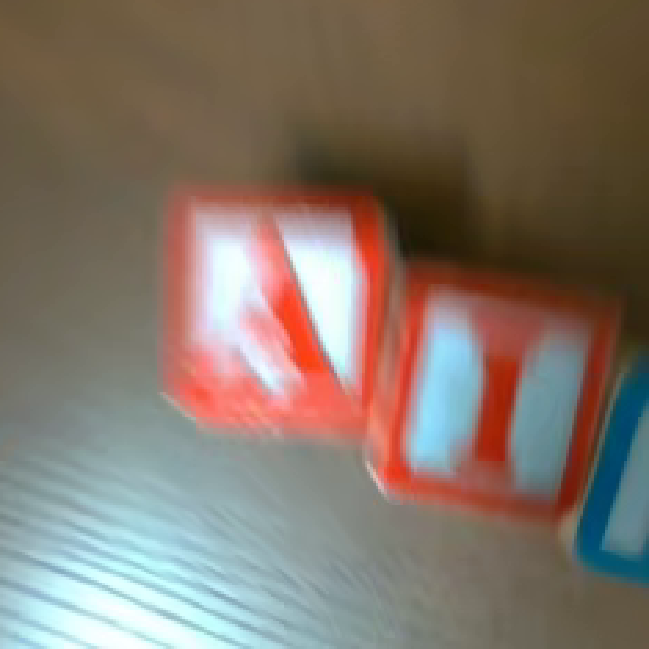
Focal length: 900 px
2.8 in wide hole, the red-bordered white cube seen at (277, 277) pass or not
Yes
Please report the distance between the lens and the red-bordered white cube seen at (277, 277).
Approx. 12.7 cm
